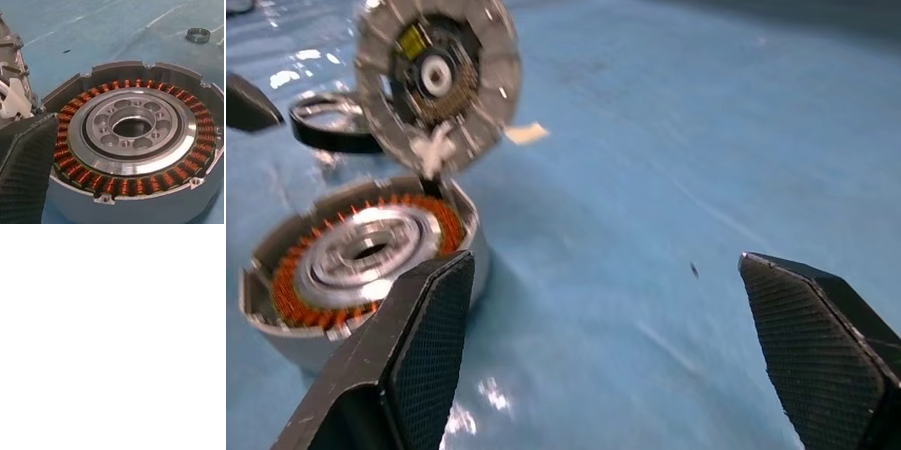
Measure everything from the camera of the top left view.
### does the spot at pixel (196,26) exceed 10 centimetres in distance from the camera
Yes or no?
Yes.

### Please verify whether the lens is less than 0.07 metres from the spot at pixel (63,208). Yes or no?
No.

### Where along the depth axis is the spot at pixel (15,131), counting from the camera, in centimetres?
8.6 centimetres.

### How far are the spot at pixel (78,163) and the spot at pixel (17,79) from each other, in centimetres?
4.8 centimetres.

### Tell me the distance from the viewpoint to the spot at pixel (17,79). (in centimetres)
16.6 centimetres.

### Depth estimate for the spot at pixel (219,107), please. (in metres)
0.170 metres.

